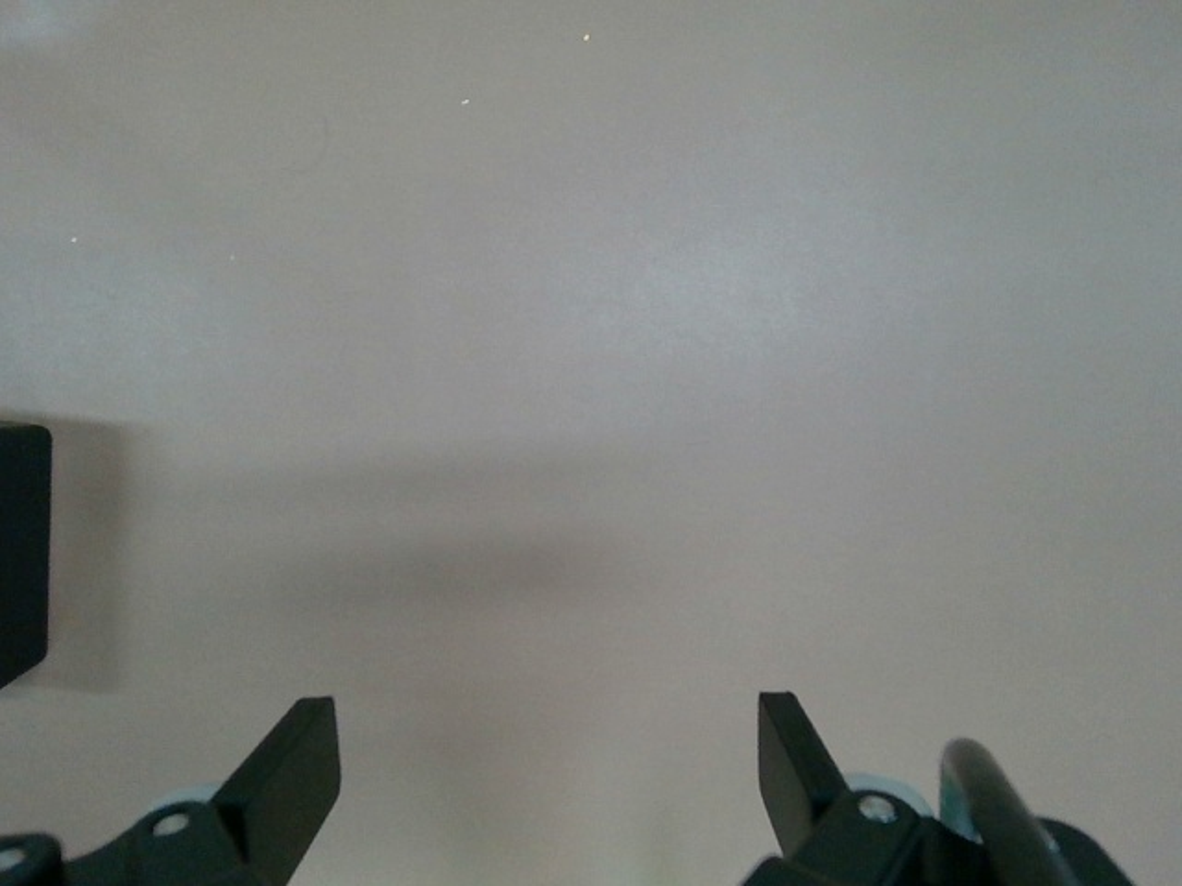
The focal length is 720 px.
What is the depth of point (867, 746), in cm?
65.2
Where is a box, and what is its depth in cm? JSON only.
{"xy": [21, 554], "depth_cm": 60.2}
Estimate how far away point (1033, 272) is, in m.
0.602
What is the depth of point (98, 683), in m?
0.658
